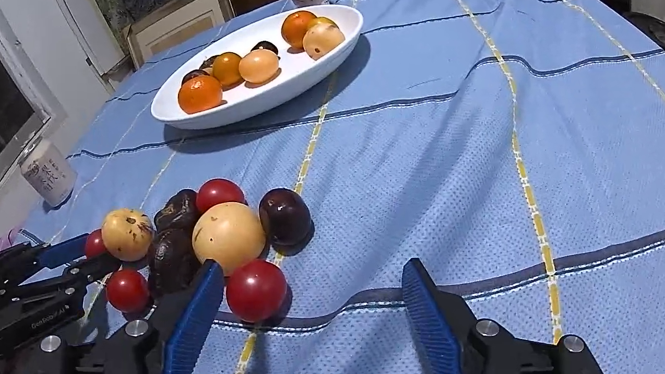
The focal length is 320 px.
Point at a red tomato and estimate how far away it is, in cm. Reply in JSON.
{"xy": [255, 291], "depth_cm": 13.6}
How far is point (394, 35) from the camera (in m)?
0.321
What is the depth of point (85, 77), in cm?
122.1
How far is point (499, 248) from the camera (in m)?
0.133
